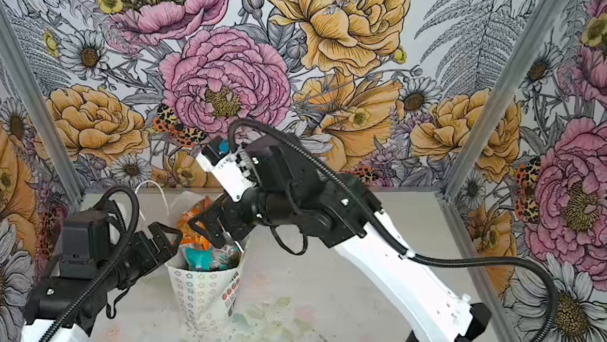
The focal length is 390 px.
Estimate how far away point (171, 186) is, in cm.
129.0
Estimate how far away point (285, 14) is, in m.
0.88
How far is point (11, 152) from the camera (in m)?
0.94
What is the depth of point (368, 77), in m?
0.99
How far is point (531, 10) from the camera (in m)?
0.87
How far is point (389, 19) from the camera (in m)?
0.89
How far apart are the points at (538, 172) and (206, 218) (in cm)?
81.8
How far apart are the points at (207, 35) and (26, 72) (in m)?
0.45
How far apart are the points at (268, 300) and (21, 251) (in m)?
0.63
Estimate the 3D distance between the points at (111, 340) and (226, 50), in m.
0.74
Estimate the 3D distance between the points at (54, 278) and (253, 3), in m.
0.70
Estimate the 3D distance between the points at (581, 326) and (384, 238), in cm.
65.2
